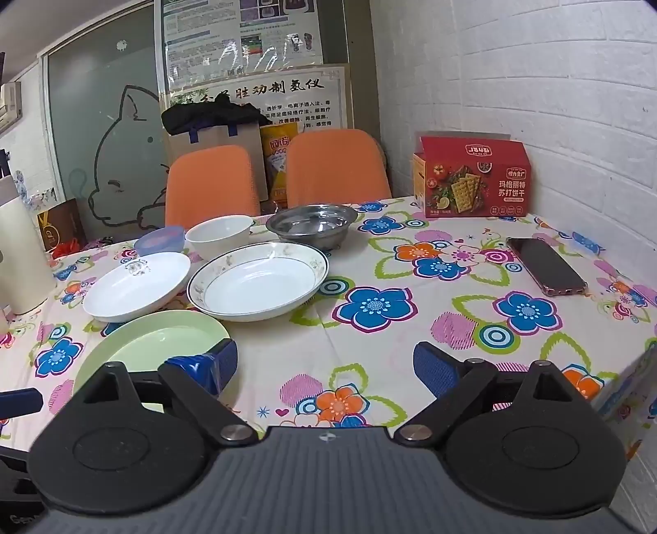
Looking through the camera, the green plate at 151,349 is about 11.4 in away.
Looking through the camera, the dark-rimmed white plate at 258,279 is about 16.2 in away.
Looking through the camera, the plain white plate at 137,285 is about 16.4 in away.
Looking through the camera, the red cracker box at 472,178 is about 20.3 in away.
Looking through the camera, the spot at pixel 192,62 is about 45.3 in away.
Looking through the camera, the phone at 545,266 is about 13.7 in away.
Between the spot at pixel 341,22 and the spot at pixel 159,212, the one that comes first in depth is the spot at pixel 341,22.
In the real scene, the green plate at 151,349 and the plain white plate at 137,285 are separated by 7.0 in, point to point.
